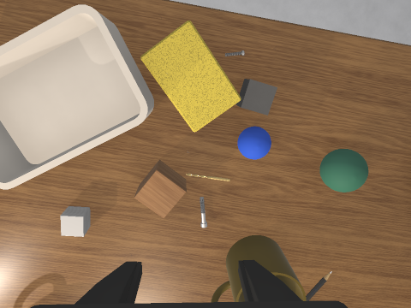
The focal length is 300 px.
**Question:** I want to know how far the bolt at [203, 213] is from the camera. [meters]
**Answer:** Close to 0.419 m.

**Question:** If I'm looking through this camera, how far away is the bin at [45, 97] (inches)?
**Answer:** Roughly 14.5 in.

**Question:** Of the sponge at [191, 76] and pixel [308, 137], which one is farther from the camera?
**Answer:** That's pixel [308, 137].

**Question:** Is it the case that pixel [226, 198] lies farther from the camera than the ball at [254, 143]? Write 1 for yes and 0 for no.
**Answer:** 1

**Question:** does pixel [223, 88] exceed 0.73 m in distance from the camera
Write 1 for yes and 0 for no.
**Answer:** 0

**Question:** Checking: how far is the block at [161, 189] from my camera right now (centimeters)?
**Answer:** About 36.4 cm from the camera.

